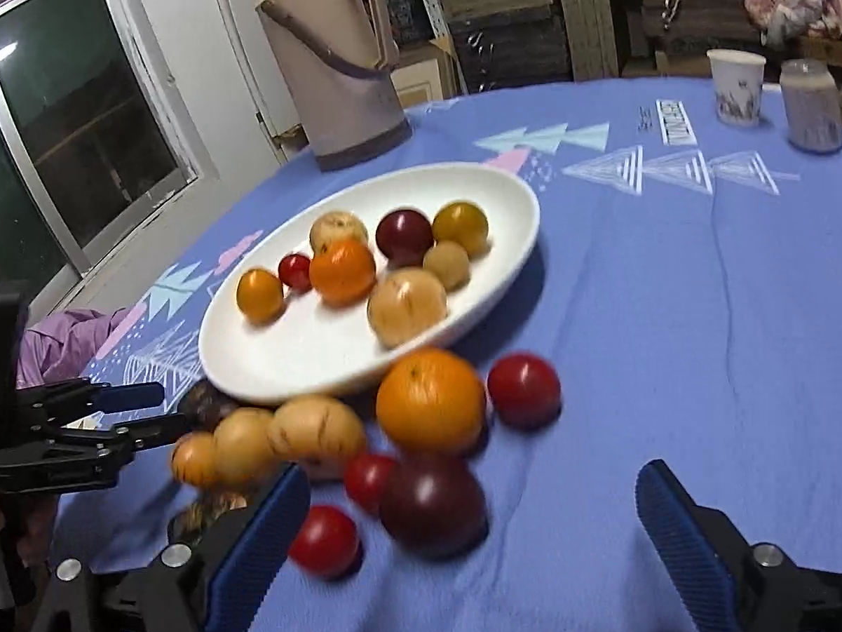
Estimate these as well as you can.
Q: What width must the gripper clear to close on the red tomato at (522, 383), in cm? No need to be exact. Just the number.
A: 3
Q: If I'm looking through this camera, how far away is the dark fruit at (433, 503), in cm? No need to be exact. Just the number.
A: 14
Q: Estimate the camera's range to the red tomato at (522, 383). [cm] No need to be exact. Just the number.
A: 18
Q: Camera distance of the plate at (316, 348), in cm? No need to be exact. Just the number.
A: 26
